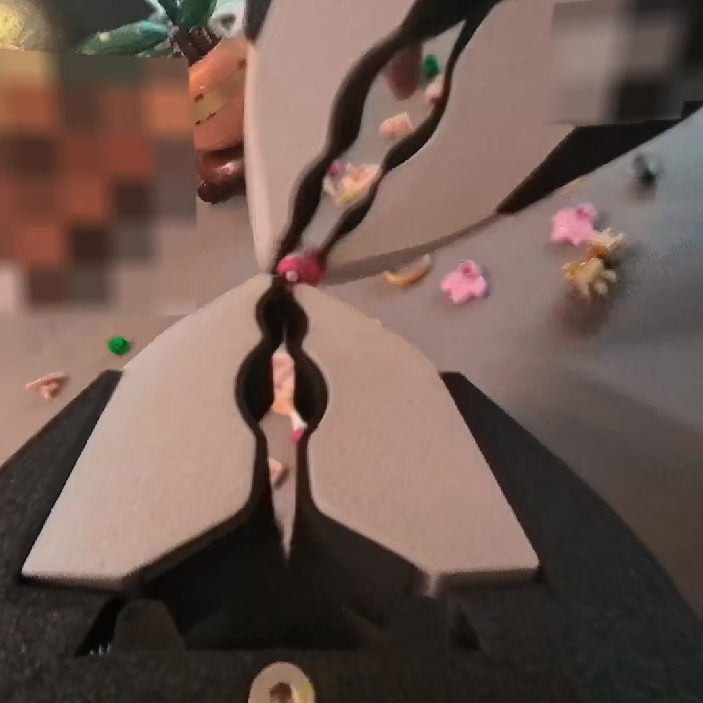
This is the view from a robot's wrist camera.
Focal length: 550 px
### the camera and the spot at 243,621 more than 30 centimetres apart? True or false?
false

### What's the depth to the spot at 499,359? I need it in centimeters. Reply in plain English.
It's roughly 17.3 centimetres from the lens.

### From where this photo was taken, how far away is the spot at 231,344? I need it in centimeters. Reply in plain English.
The camera is 10.0 centimetres from the spot at 231,344.

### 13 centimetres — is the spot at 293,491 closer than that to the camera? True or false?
false

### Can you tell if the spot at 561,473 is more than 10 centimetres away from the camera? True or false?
false

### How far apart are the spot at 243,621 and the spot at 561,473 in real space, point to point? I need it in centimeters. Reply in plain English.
They're about 11.7 centimetres apart.

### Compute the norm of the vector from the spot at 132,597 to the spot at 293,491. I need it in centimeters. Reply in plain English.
Close to 11.8 centimetres.

